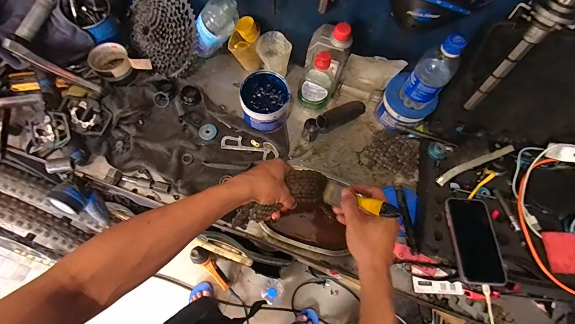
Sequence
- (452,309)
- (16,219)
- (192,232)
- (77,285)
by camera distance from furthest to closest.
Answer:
(16,219) → (452,309) → (192,232) → (77,285)

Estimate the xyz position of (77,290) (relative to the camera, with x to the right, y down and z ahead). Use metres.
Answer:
(-0.220, 0.134, 0.313)

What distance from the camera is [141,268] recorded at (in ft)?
1.178

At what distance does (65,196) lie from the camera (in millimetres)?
565

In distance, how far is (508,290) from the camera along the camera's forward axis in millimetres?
567

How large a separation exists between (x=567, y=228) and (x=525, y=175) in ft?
0.379

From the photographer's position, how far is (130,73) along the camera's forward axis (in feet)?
2.208

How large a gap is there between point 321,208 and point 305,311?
0.889 meters

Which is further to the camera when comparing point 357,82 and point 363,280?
point 357,82

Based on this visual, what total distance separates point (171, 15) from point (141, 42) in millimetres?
89

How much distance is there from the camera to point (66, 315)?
0.968ft

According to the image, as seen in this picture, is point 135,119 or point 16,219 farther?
point 16,219

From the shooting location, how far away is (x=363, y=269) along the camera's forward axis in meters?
0.420

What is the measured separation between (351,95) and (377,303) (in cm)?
46.8

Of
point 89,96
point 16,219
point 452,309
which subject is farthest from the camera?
point 16,219

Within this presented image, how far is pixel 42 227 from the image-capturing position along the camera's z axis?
2.728 feet

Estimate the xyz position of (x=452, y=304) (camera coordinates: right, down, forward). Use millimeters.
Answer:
(307, 264, 556)

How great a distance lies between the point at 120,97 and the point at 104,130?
7.8cm

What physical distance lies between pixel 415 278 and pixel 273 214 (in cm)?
29.3

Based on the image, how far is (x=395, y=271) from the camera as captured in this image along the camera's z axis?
0.575 meters

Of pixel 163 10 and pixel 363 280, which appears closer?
pixel 363 280

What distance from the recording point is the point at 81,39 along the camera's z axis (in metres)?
0.648

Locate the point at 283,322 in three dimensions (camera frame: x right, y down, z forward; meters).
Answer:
(-0.017, 0.675, 1.264)
